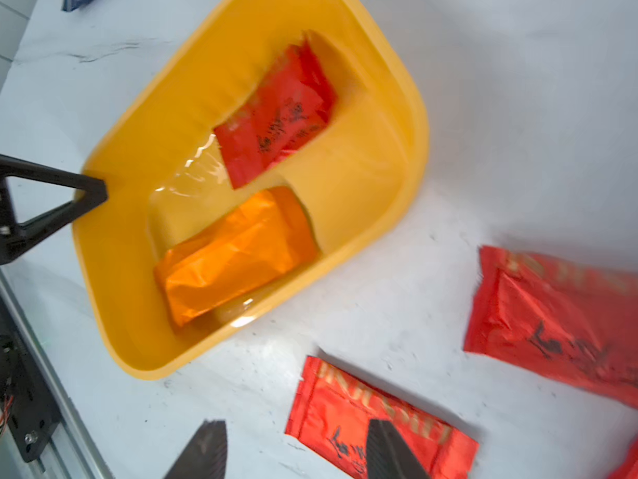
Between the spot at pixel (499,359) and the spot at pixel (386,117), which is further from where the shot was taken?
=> the spot at pixel (386,117)
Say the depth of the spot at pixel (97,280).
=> roughly 24.6 cm
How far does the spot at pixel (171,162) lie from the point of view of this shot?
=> roughly 28.3 cm
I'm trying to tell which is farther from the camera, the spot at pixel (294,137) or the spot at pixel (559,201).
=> the spot at pixel (294,137)
